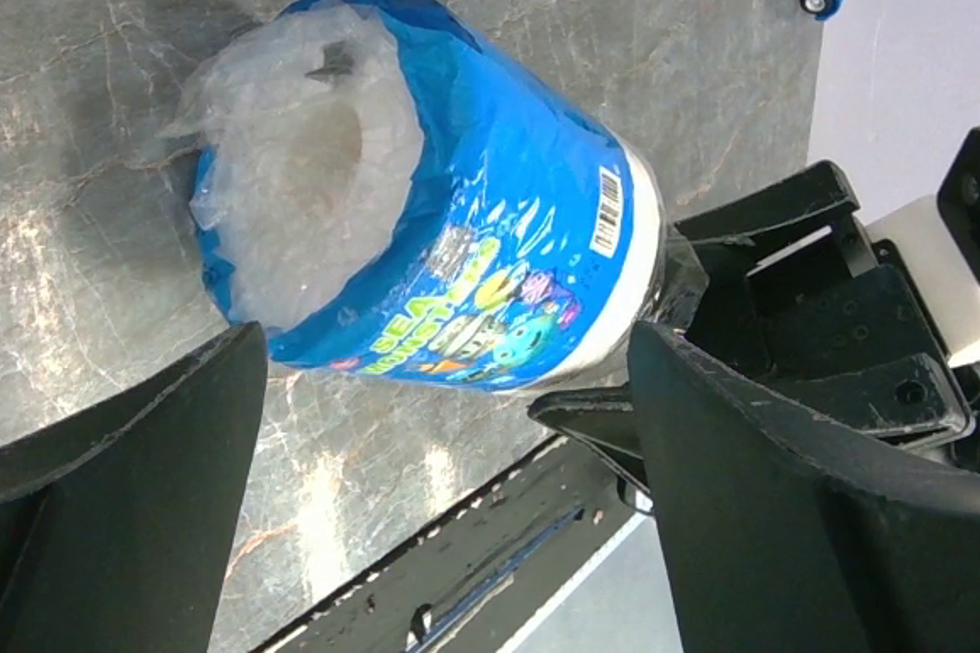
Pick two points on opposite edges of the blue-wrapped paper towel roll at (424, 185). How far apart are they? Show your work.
Real span ≈ 9.8 cm
Opposite edges: (291, 363), (516, 64)
Apparent span = √((516 − 291)² + (363 − 64)²) = 374 px
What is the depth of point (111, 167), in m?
0.216
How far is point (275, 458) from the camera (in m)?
0.284
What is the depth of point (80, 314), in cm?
21.7
